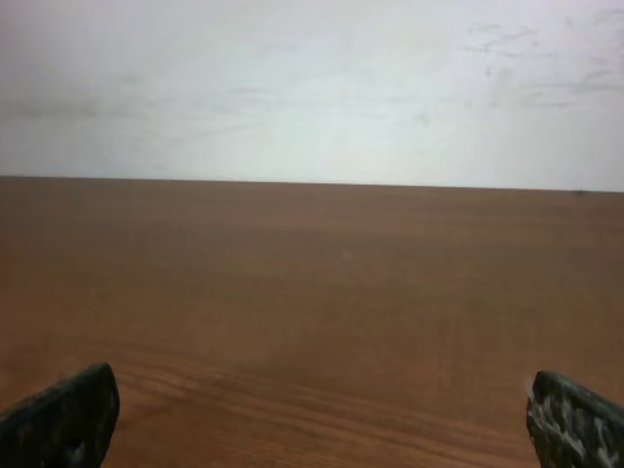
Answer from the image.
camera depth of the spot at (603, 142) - 511 millimetres
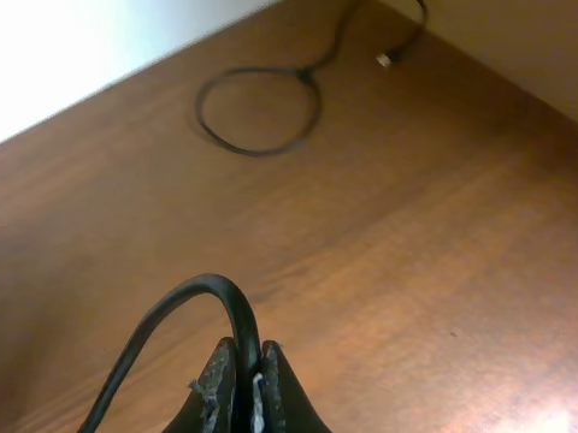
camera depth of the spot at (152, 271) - 421 millimetres
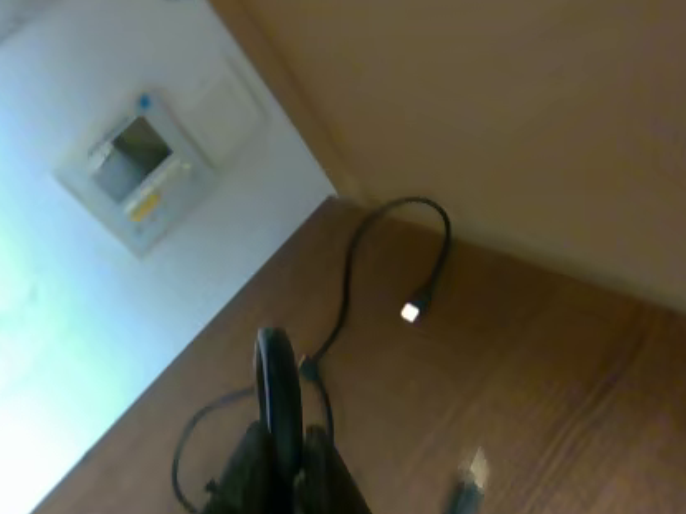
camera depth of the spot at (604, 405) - 396 millimetres
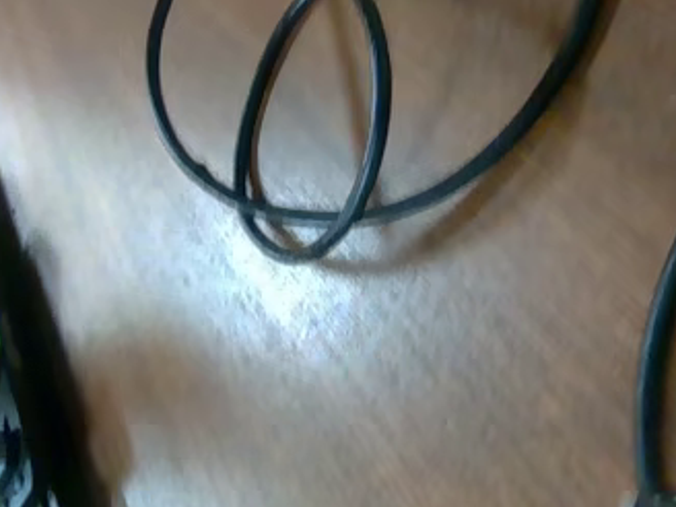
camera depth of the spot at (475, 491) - 188 millimetres
